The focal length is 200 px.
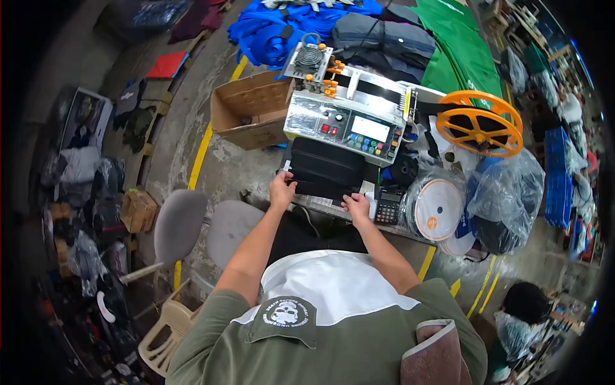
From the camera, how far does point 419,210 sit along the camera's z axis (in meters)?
0.671

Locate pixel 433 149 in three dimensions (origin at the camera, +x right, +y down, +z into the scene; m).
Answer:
(0.548, -0.217, 0.749)

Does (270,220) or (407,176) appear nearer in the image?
(270,220)

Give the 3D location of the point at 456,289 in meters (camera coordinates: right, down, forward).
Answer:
(1.397, 0.891, 1.367)

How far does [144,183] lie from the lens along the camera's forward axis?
156.7 cm

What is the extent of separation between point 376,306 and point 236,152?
5.100 feet

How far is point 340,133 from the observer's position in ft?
2.067

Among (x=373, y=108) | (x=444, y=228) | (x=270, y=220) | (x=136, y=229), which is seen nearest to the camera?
(x=270, y=220)

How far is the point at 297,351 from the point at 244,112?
1165 millimetres

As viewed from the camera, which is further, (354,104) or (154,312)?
(154,312)

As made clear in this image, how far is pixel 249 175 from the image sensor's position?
1.483 metres

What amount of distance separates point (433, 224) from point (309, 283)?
1.926 feet

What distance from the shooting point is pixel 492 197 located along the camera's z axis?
50.7cm

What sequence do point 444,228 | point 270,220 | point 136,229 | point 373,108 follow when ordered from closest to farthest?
point 270,220, point 373,108, point 444,228, point 136,229

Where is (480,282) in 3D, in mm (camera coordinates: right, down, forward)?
(1775, 894, 1349)

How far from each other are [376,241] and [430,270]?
135.8cm

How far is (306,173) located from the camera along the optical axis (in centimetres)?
74.4

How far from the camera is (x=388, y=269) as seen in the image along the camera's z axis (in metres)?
0.447

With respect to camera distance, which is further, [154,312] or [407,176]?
[154,312]

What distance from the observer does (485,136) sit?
463mm

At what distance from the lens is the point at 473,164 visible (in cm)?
70.6

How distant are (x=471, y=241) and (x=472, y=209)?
11.93 inches

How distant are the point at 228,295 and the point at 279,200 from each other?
1.124ft
